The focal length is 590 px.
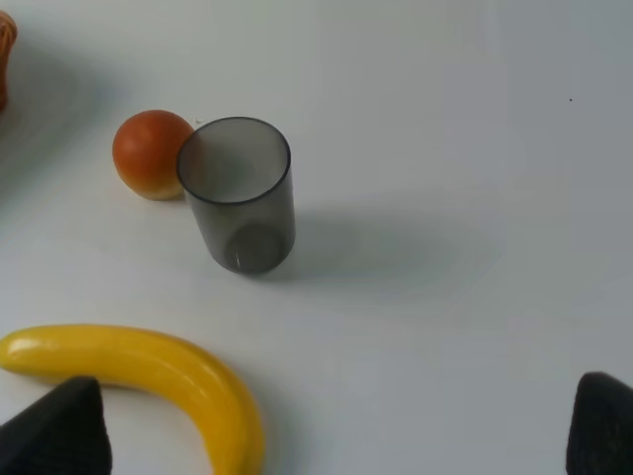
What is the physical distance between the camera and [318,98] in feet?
1.722

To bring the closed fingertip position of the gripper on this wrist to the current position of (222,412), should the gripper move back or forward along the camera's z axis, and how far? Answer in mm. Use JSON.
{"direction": "forward", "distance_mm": 219}

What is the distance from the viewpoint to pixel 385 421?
370 millimetres

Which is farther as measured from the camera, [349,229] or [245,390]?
[349,229]

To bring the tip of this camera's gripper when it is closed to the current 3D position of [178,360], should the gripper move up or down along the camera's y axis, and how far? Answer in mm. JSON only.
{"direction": "down", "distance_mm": 41}

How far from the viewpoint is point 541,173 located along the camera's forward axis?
0.477 meters

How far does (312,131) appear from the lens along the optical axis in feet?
1.653

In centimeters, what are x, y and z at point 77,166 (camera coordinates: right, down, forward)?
(-19.1, -6.1, 48.5)

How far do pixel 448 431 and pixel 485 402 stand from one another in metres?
0.031

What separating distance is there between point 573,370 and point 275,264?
209 millimetres

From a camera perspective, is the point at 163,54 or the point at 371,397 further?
the point at 163,54

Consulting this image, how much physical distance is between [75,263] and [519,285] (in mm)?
318

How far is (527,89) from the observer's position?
20.78 inches

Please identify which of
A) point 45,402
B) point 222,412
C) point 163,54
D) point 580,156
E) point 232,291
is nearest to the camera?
point 45,402

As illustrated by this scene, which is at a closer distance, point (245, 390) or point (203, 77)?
point (245, 390)

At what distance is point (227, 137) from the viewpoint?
386 mm

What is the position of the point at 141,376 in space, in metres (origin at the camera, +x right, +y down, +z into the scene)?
(-0.103, 0.081, 0.359)

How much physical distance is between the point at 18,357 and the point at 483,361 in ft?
0.945

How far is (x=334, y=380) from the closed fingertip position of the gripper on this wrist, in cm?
27.1

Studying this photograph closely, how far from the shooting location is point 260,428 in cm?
34.7

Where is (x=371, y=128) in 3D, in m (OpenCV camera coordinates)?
(0.049, -0.096, 0.505)

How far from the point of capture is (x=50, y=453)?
3.85 inches

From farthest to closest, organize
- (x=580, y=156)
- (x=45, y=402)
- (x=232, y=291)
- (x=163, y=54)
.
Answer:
(x=163, y=54) > (x=580, y=156) > (x=232, y=291) > (x=45, y=402)

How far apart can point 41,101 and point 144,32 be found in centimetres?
11.9

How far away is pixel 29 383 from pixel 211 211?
167mm

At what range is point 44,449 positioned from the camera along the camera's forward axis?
0.314 feet

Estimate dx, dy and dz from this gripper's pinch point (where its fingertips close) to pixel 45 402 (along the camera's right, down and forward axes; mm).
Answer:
(-51, -3, -15)
